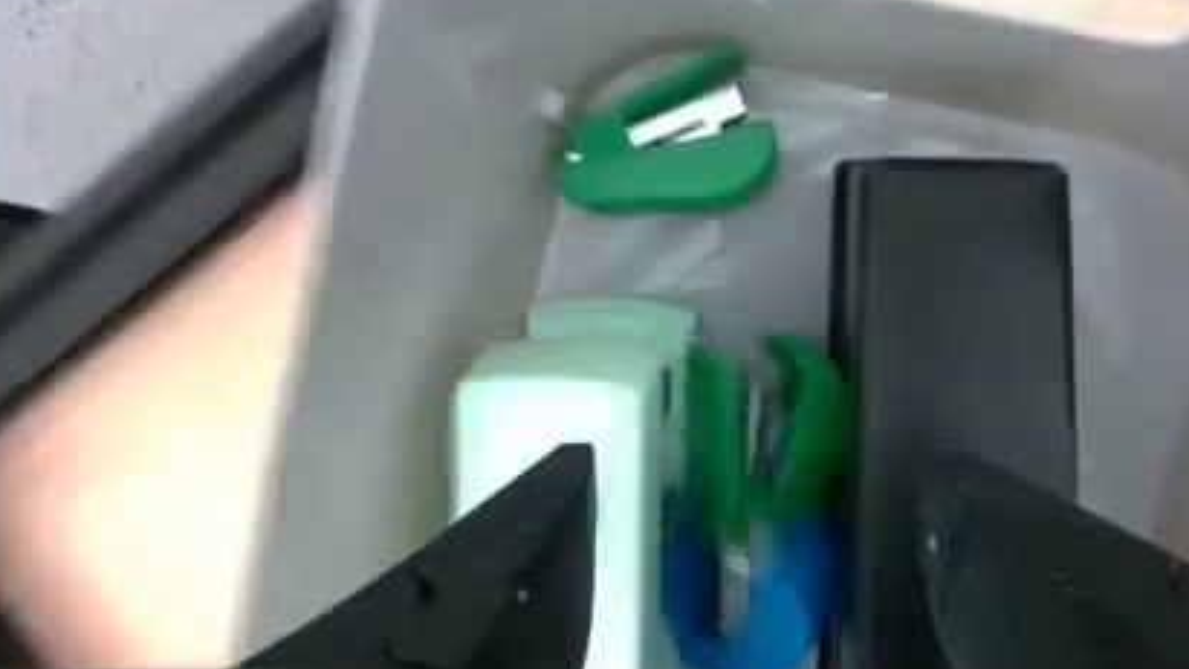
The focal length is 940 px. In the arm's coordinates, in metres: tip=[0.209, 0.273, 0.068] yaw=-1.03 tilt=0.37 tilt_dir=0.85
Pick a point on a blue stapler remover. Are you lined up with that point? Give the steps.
Blue stapler remover: pixel (742, 606)
Spot straight below the gripper: (759, 424)
Error right in the image: about -0.002 m
Error up in the image: about -0.023 m
Image right, in the arm's axes = (cos(yaw), sin(yaw)) = (cos(-1.03), sin(-1.03)) = (0.515, -0.857)
Image up, in the arm's axes = (-sin(yaw), cos(yaw)) = (0.857, 0.515)
Move = error right * image right + error up * image up = -0.002 * (0.515, -0.857) + (-0.023) * (0.857, 0.515) = (-0.021, -0.010) m
New position = tip + move = (0.209, 0.273) + (-0.021, -0.010) = (0.188, 0.263) m
Length of the move = sqrt((-0.021)^2 + (-0.010)^2) = 0.023 m
Lined up (within 0.02 m)? 0.023 >= 0.02, so no
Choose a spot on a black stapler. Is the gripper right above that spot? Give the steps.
Black stapler: pixel (953, 360)
Spot straight below the gripper: (759, 424)
Error right in the image: about 0.027 m
Error up in the image: about 0.013 m
Image right, in the arm's axes = (cos(yaw), sin(yaw)) = (cos(-1.03), sin(-1.03)) = (0.515, -0.857)
Image up, in the arm's axes = (-sin(yaw), cos(yaw)) = (0.857, 0.515)
Move = error right * image right + error up * image up = 0.027 * (0.515, -0.857) + 0.013 * (0.857, 0.515) = (0.025, -0.016) m
New position = tip + move = (0.209, 0.273) + (0.025, -0.016) = (0.234, 0.257) m
Length of the move = sqrt(0.025^2 + (-0.016)^2) = 0.030 m
Lined up (within 0.02 m)? 0.030 >= 0.02, so no
